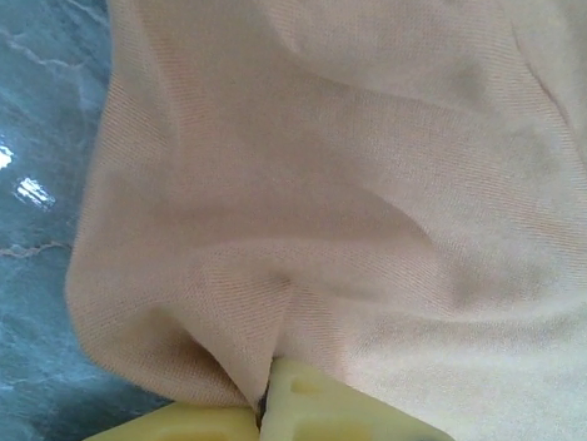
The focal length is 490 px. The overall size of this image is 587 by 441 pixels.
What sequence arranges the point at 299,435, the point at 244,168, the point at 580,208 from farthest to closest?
the point at 580,208 > the point at 244,168 > the point at 299,435

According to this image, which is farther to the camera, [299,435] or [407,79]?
[407,79]

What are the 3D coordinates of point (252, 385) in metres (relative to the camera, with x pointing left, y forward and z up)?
(0.007, 0.079, -0.026)

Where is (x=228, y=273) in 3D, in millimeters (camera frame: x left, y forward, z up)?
(11, 85, -9)

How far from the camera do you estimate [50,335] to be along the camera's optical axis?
0.306ft

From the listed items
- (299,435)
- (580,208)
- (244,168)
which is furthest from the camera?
(580,208)

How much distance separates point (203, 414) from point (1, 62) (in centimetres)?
6.2

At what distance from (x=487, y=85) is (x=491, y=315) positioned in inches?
1.97

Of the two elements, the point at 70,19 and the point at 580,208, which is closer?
the point at 70,19

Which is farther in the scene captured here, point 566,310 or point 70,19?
point 566,310

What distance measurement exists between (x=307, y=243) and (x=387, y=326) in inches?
1.09

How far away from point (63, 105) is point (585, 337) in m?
0.129

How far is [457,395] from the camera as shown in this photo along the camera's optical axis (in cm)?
12.4

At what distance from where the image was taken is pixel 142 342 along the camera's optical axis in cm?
8.3

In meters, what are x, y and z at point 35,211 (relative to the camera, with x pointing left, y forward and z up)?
(0.045, 0.082, 0.002)

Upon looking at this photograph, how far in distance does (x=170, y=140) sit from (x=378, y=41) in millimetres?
40

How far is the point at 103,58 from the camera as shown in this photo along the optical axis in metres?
0.074

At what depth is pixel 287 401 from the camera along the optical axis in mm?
73

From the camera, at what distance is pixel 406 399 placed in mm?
120

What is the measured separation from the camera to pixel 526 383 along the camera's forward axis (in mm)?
130

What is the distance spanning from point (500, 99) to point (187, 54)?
60 millimetres

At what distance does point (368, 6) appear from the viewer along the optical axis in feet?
0.275

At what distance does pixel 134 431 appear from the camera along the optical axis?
0.067 m
